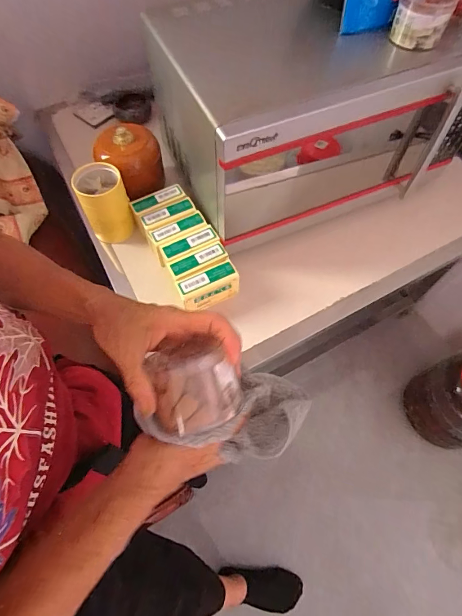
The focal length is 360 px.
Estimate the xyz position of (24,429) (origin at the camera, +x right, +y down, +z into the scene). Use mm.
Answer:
(-167, 97, 293)

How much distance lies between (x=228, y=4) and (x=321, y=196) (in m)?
0.410

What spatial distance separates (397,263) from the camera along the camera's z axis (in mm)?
699

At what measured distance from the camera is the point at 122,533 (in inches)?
11.43

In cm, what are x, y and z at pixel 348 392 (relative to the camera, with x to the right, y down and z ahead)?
(36.6, 26.0, 115.5)

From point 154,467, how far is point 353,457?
930 millimetres

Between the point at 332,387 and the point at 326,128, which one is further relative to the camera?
the point at 332,387

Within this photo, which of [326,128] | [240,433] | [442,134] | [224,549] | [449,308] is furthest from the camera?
[449,308]

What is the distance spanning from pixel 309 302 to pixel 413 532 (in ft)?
2.562

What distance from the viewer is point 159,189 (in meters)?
0.705

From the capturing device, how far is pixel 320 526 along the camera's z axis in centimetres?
98.8

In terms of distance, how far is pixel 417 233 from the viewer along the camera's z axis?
72.5 centimetres

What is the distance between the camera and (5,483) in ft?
0.876

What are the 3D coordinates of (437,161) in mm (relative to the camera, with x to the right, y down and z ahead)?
(412, -294, 718)

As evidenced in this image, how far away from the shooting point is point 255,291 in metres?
0.678

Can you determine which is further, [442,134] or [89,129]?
[89,129]

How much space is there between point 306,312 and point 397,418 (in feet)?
2.221

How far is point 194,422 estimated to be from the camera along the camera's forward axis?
288 mm

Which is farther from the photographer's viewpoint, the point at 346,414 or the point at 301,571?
the point at 346,414

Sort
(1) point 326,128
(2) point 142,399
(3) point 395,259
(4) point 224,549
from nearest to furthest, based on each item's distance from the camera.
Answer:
(2) point 142,399 → (1) point 326,128 → (3) point 395,259 → (4) point 224,549

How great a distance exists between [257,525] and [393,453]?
44.0 cm

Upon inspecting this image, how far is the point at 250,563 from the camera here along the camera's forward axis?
963 millimetres

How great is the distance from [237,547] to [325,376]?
0.530 metres
